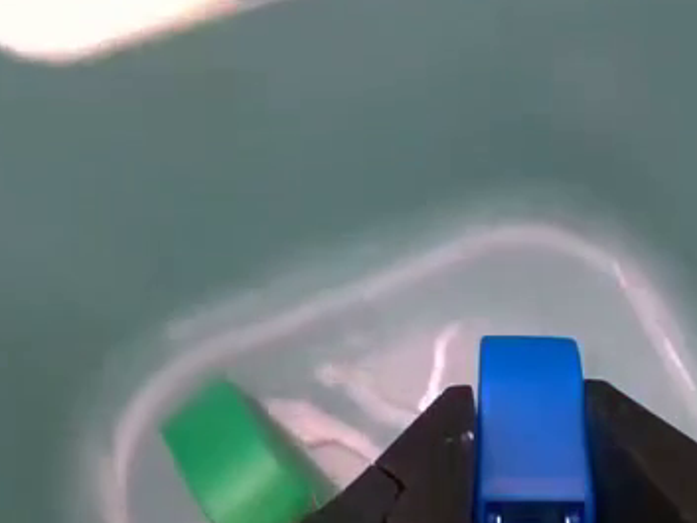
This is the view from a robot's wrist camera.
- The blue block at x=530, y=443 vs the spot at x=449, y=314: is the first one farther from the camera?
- no
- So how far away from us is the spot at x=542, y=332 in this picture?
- 15.4 centimetres
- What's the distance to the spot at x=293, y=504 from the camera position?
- 13.5 centimetres
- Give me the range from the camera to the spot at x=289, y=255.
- 17.8 centimetres
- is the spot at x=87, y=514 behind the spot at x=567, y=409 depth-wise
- yes
